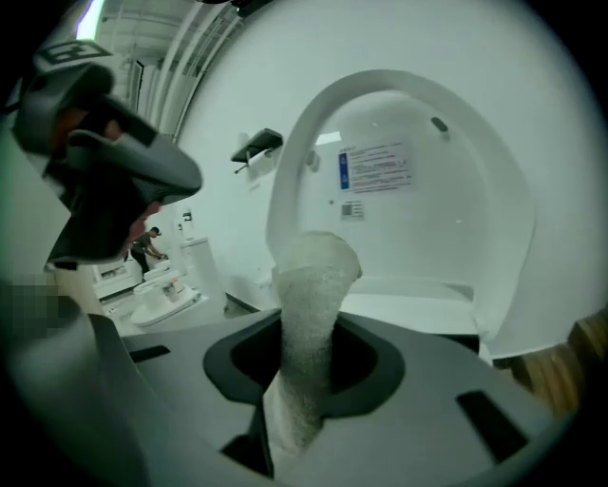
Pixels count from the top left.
Find the depth of the spot at x=336, y=108. [centimeters] Return JSON.

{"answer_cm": 26.4}

which one closer to camera, the spot at x=267, y=299 or the spot at x=302, y=148? Return JSON.

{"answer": "spot at x=302, y=148"}

Is the spot at x=409, y=192 more distant from the camera than 30 centimetres? Return JSON.

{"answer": false}

I need to know which is nearer the camera, the spot at x=422, y=197 or the spot at x=217, y=184. Return JSON.

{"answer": "spot at x=422, y=197"}

What depth would a depth sensor at the camera report for the spot at x=302, y=135, in centimeters? Return JSON.

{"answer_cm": 28.8}

